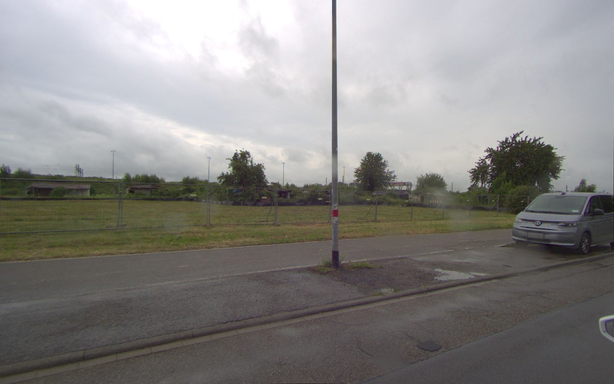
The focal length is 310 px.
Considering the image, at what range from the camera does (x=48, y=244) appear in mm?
8778

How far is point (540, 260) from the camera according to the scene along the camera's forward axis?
8.11m

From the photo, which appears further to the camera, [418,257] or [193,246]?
[193,246]

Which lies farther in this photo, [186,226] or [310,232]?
[186,226]

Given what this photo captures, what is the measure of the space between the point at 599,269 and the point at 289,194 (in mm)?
44662

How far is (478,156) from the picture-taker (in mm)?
56885

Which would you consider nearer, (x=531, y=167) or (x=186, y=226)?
(x=186, y=226)

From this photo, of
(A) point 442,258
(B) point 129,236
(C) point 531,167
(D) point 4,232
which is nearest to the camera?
(A) point 442,258

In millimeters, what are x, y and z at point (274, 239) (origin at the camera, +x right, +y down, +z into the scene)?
(-1127, 1418, 10313)

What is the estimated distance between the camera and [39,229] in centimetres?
1139

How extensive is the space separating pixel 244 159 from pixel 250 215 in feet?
94.5

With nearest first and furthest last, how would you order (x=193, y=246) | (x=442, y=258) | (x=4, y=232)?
(x=442, y=258), (x=193, y=246), (x=4, y=232)

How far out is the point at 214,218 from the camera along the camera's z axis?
17.8 m

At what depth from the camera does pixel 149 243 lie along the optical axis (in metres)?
9.17

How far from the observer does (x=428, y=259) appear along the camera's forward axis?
26.7ft

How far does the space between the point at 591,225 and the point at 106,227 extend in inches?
677

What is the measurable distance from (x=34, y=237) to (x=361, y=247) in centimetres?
1006

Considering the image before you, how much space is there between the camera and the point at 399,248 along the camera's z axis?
946 centimetres

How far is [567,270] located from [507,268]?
1411 millimetres

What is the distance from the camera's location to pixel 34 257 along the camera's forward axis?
704 centimetres

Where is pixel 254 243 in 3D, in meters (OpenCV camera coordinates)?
(-1.67, 1.46, 9.67)

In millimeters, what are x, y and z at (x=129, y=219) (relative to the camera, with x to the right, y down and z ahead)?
(-9150, 1197, 15990)

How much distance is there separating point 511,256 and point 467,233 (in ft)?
14.9
